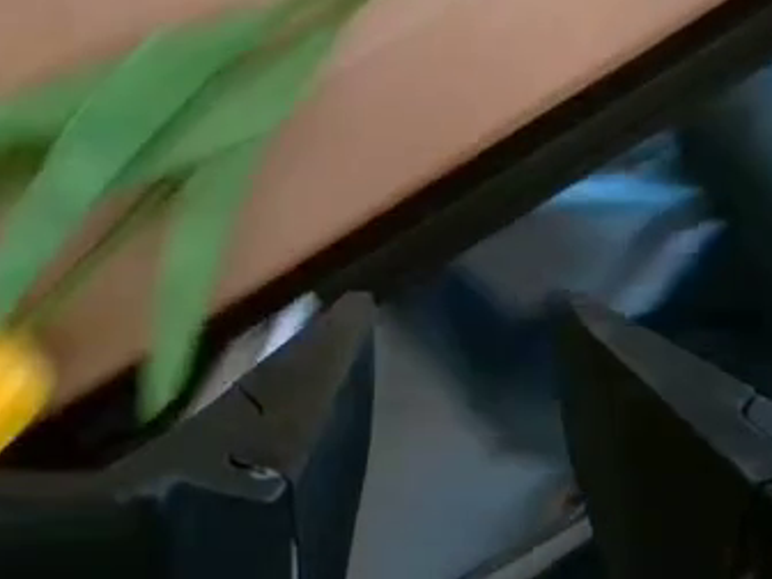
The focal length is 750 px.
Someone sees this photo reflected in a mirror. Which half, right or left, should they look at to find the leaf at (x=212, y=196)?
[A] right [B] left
A

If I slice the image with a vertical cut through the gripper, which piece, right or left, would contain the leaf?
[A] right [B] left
B

